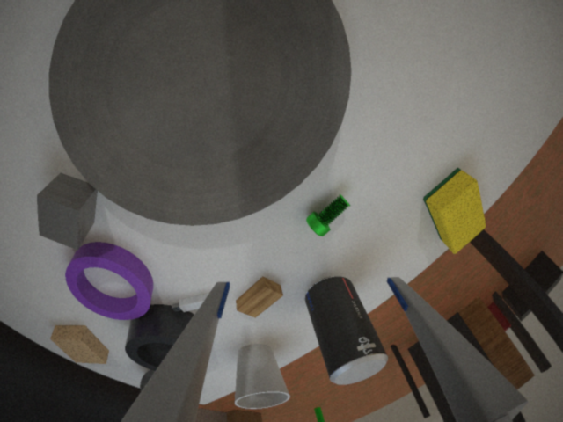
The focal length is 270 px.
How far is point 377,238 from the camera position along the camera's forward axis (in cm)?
30.7

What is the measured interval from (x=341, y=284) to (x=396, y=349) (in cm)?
207.7

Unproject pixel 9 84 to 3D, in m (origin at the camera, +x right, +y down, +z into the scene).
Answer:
(-0.247, -0.114, 0.135)

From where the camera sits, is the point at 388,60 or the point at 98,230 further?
the point at 98,230

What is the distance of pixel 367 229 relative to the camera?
29.6cm

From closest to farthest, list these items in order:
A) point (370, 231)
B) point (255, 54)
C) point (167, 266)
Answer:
point (255, 54)
point (167, 266)
point (370, 231)

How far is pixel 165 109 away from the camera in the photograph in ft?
0.613

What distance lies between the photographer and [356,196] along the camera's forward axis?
269mm

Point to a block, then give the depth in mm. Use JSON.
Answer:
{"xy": [259, 297], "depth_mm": 299}

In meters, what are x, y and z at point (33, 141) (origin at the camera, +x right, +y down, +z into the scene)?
(-0.230, -0.064, 0.171)

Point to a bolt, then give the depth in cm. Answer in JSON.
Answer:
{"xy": [326, 216], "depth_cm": 25.3}

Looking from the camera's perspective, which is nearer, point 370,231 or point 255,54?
point 255,54

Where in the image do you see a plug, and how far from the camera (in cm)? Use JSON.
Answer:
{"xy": [189, 303], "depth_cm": 29.5}

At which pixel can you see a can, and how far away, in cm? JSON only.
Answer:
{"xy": [344, 331], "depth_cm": 25.5}

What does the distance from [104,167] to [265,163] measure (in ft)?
0.444

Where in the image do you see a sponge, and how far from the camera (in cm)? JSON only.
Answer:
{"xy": [456, 209], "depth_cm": 25.9}

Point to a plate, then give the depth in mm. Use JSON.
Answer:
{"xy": [199, 101], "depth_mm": 189}

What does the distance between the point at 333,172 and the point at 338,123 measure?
0.198ft

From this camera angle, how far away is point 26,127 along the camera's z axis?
0.162m

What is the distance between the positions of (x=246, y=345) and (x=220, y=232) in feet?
0.730

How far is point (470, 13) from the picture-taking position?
0.574 ft

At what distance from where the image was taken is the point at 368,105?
0.218 metres

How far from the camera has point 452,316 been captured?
194.0 centimetres
